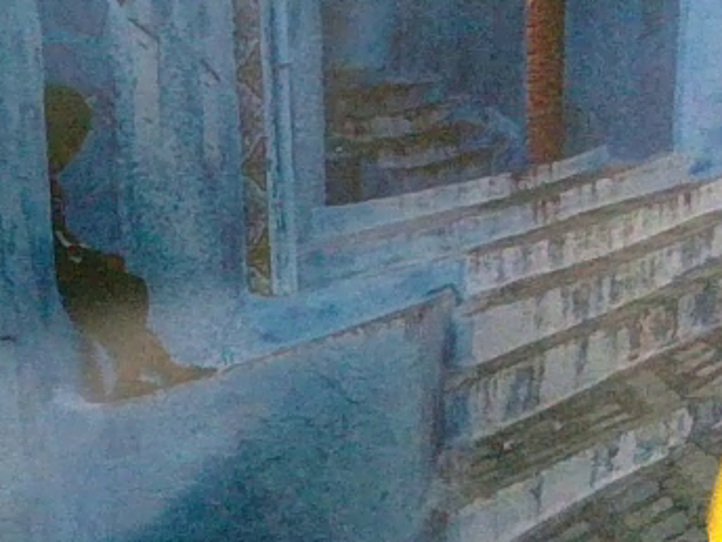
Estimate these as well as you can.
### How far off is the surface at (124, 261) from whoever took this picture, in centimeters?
Approx. 9.9 cm.

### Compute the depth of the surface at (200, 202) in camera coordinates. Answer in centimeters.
Approx. 10.1 cm.

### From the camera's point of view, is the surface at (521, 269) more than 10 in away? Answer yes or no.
No.

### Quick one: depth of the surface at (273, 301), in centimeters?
Approx. 11.2 cm.

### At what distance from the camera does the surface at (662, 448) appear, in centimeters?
Approx. 17.4 cm.

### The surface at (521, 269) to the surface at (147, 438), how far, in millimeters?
Approx. 64 mm.

